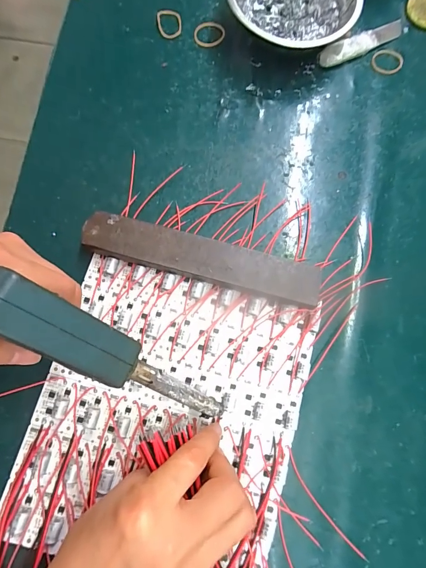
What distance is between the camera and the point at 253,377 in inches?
10.66

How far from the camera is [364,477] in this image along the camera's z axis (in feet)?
0.851

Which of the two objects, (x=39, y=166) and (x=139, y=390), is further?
(x=39, y=166)

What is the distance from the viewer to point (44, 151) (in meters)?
0.312

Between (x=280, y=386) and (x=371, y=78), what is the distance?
31.4cm

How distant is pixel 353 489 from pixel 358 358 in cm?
10.1

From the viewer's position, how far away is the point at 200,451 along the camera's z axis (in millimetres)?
215

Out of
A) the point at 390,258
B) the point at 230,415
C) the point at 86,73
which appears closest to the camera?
the point at 230,415

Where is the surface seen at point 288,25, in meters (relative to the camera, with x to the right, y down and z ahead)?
(0.076, -0.261, 0.330)

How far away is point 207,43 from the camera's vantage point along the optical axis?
0.334 metres

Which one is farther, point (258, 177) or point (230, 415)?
point (258, 177)

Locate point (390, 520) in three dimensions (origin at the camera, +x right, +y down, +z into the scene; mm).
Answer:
(138, 184, 254)

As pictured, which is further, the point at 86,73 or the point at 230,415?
the point at 86,73

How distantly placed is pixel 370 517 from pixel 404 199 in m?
0.270

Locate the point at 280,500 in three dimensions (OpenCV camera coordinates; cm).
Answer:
(5.2, 16.7, 25.3)

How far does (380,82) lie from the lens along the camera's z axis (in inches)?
12.93

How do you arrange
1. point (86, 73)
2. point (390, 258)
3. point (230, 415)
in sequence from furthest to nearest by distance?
point (86, 73) > point (390, 258) > point (230, 415)

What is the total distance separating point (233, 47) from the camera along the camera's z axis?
13.40 inches

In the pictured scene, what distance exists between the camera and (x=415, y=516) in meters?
0.256

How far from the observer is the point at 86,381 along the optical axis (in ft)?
0.872

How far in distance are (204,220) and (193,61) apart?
172 millimetres

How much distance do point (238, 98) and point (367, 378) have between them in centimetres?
28.6

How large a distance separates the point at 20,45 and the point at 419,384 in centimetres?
170.7
